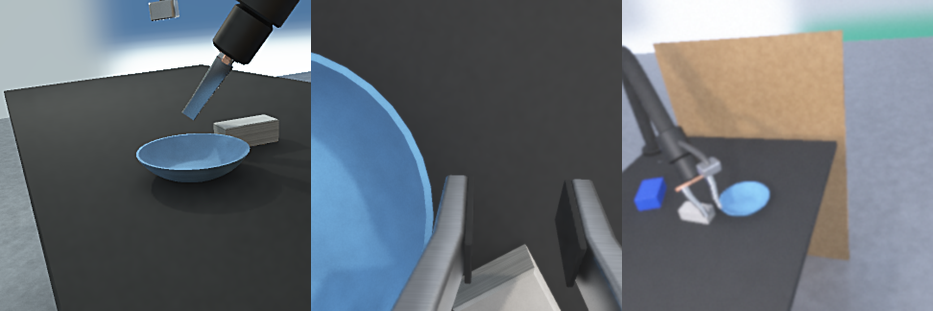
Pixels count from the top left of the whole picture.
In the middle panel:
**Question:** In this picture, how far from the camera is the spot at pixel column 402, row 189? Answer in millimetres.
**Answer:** About 173 millimetres.

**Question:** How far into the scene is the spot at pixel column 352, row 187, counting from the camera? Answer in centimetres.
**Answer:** About 18.6 centimetres.

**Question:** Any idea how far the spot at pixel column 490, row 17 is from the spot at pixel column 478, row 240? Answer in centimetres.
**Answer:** About 11.1 centimetres.

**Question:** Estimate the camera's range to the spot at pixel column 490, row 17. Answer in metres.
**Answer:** About 0.181 metres.

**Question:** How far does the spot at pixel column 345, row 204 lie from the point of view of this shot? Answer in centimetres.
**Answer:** About 18.6 centimetres.

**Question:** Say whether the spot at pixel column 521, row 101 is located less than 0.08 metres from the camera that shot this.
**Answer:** No.

